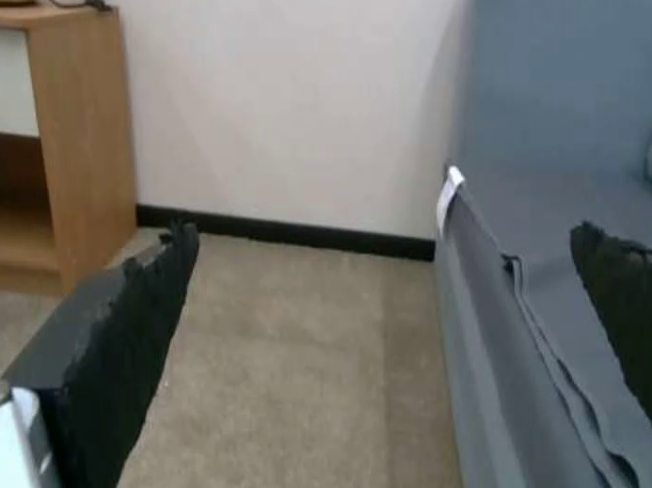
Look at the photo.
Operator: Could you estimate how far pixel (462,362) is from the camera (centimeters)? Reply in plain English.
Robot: Estimated at 67.7 cm.
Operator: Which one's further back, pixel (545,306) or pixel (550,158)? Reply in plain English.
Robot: Pixel (550,158) is further.
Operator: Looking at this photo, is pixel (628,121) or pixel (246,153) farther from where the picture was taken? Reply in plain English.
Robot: Pixel (246,153) is further away.
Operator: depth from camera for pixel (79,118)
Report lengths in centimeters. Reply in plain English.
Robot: Close to 100.1 cm.
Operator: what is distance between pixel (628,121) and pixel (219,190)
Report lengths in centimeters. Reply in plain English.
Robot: Just about 96.8 cm.
